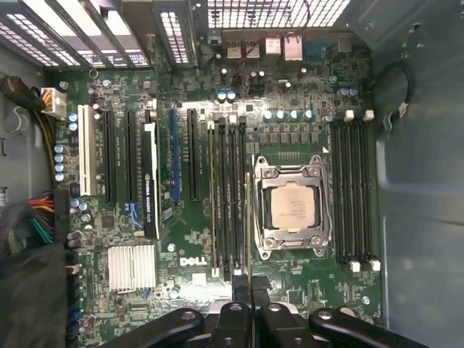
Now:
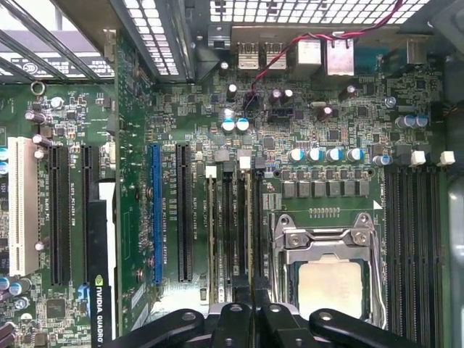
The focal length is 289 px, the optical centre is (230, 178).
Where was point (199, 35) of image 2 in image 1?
[202, 36]
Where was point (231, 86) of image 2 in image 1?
[223, 70]
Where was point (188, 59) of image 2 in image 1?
[194, 52]
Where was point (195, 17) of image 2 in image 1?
[199, 25]
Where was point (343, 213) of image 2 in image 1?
[301, 155]
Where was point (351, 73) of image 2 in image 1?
[301, 59]
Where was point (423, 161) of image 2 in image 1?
[352, 116]
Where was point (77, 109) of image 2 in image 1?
[120, 87]
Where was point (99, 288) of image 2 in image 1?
[147, 181]
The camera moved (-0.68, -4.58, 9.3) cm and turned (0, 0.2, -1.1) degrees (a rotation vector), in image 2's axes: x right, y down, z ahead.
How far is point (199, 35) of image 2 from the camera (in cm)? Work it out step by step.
In image 1: (202, 36)
Lens distortion: small
With the camera's turn undone = (202, 36) rotated by (0, -0.2, 1.1) degrees = (204, 35)
Shift in x = 204 - 199 = 5 px, too small to triangulate
Depth ~ 16.7 cm
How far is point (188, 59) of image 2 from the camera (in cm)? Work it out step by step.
In image 1: (194, 52)
Lens distortion: small
With the camera's turn undone = (194, 52) rotated by (0, -0.2, 1.1) degrees = (195, 51)
Shift in y = 51 - 59 = -8 px, too small to triangulate
Depth ~ 16.1 cm
